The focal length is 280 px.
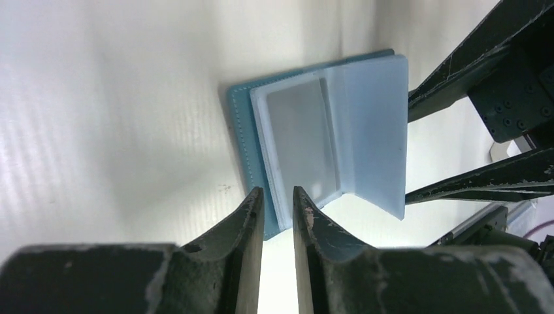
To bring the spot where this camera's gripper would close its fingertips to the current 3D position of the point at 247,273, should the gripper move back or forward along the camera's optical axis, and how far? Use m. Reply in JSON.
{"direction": "back", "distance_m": 0.064}

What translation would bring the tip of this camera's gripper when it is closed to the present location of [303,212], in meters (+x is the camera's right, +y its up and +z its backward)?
(0.010, -0.002, 0.045)

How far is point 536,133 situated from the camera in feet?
0.55

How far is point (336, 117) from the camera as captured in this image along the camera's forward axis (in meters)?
0.20

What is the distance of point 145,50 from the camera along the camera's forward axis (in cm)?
13.6

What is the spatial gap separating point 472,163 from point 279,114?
0.33 m

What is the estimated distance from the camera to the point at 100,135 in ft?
0.43

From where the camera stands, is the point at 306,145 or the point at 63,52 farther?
the point at 306,145

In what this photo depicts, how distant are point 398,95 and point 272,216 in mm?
108

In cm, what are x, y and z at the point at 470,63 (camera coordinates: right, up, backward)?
(10.1, 5.0, -14.9)

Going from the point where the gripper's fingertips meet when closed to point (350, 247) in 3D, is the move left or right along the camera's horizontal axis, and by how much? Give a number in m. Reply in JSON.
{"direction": "right", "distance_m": 0.020}

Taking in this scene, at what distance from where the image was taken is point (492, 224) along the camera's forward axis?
0.43 m

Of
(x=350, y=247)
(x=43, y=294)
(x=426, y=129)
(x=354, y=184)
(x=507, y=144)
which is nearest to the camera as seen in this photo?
(x=43, y=294)

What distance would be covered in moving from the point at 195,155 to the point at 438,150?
27.6 cm

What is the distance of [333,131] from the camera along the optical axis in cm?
20.3

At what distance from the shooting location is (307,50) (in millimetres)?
190

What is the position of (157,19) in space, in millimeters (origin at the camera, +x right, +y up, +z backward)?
(-60, 67, -136)

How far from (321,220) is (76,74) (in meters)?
0.12

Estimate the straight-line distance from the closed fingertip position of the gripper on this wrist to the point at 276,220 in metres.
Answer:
0.04

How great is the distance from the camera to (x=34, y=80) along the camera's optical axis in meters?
0.12

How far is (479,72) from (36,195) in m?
0.23

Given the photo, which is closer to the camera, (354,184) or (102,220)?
(102,220)

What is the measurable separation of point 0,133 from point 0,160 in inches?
0.44

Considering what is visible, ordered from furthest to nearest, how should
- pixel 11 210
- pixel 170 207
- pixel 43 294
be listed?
pixel 170 207
pixel 11 210
pixel 43 294

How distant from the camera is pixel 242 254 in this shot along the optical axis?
7.6 cm

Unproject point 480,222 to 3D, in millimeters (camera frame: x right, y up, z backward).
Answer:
(293, -94, -412)
